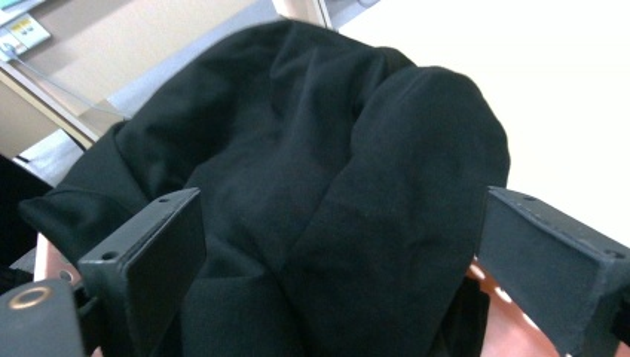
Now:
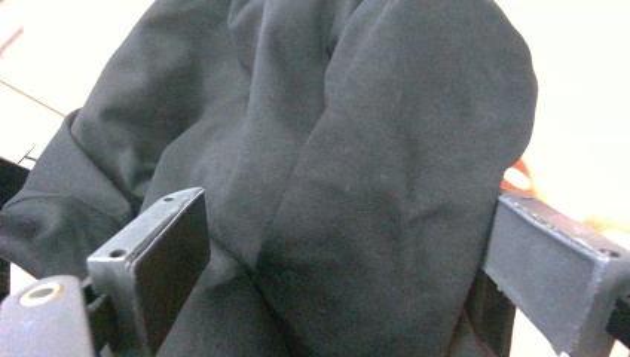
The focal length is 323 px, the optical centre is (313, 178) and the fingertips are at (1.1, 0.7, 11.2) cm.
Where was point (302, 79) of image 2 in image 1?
[332, 129]
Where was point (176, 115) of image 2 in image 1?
[210, 140]
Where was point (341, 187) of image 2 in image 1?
[361, 213]
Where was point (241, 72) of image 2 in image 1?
[271, 112]
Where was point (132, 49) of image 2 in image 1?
[184, 81]
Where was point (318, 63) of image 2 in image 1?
[345, 119]
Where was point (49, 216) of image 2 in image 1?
[88, 209]
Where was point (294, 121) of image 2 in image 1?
[324, 159]
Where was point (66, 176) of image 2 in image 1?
[102, 177]
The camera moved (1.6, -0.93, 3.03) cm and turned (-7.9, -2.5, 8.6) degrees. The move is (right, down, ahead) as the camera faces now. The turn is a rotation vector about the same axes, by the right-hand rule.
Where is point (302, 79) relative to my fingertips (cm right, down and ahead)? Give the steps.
Same point in image 1: (332, 129)
Lens distortion: small
Without the rotation = (332, 129) rotated by (7.9, 2.5, -8.6) degrees = (336, 79)
Parallax in x = 336 - 302 = 34 px
Pixels from centre = 336 - 313 = 23 px
Depth = (focal length * move right - pixels from centre * move ahead) / parallax = (323 * 1.6 - 23 * 3.03) / 34 = (516.8 - 69.69) / 34 = 447.11 / 34 = 13.2 cm
Right of the camera = (x - centre x) * depth / focal length = (302 - 313) * 13.2 / 323 = -0.4 cm
Down from the camera = (y - centre y) * depth / focal length = (79 - 178) * 13.2 / 323 = -4.0 cm
Offset = (right, down, depth) - fingertips = (-0.4, -4.0, 13.2) - (1.1, 0.7, 11.2) = (-1.5, -4.7, 2.0) cm
Is that point where the fingertips would close? no
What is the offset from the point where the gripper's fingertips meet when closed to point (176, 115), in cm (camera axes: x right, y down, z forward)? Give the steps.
Same point in image 1: (210, 140)
Lens distortion: small
Without the rotation = (210, 140) rotated by (7.9, 2.5, -8.6) degrees = (215, 110)
Parallax in x = 215 - 176 = 39 px
Pixels from centre = 215 - 313 = -98 px
Depth = (focal length * move right - pixels from centre * move ahead) / parallax = (323 * 1.6 - (-98) * 3.03) / 39 = (516.8 - (-296.94)) / 39 = 813.74 / 39 = 20.9 cm
Right of the camera = (x - centre x) * depth / focal length = (176 - 313) * 20.9 / 323 = -8.9 cm
Down from the camera = (y - centre y) * depth / focal length = (115 - 178) * 20.9 / 323 = -4.1 cm
Offset = (right, down, depth) - fingertips = (-8.9, -4.1, 20.9) - (1.1, 0.7, 11.2) = (-10.0, -4.8, 9.7) cm
Is that point where the fingertips would close? no
